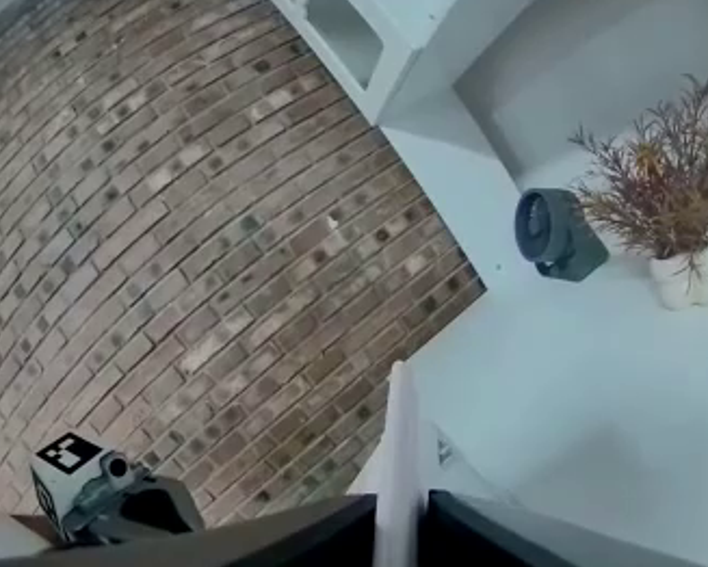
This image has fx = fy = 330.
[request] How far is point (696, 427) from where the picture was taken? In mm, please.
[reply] 179 mm.
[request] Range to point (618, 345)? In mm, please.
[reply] 344 mm.
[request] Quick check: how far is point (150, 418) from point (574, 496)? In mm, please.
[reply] 970 mm.
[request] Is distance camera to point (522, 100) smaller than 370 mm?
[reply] Nope.
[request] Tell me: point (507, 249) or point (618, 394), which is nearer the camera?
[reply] Point (618, 394).
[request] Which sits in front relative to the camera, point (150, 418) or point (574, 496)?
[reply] Point (574, 496).
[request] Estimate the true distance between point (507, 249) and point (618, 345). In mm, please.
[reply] 520 mm.
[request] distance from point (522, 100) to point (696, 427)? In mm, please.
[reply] 753 mm.
